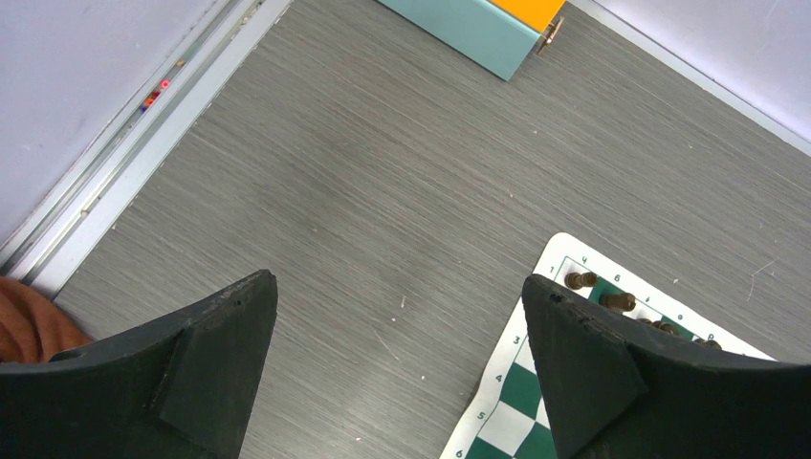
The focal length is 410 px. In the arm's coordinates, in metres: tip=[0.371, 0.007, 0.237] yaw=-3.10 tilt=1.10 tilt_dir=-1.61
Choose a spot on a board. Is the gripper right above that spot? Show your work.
Board: pixel (502, 427)
Spot straight below the gripper: (361, 307)
Offset right in the image: about 0.125 m
Offset up in the image: about -0.102 m
Image right, in the arm's axes = (cos(yaw), sin(yaw)) = (cos(-3.10), sin(-3.10)) = (-0.999, -0.042)
Image up, in the arm's axes = (-sin(yaw), cos(yaw)) = (0.042, -0.999)
Move = offset right * image right + offset up * image up = 0.125 * (-0.999, -0.042) + (-0.102) * (0.042, -0.999) = (-0.129, 0.097) m
New position = tip + move = (0.371, 0.007) + (-0.129, 0.097) = (0.242, 0.104) m
Distance to move = sqrt((-0.129)^2 + 0.097^2) = 0.161 m
Lined up (within 0.02 m)? 0.161 >= 0.02, so no
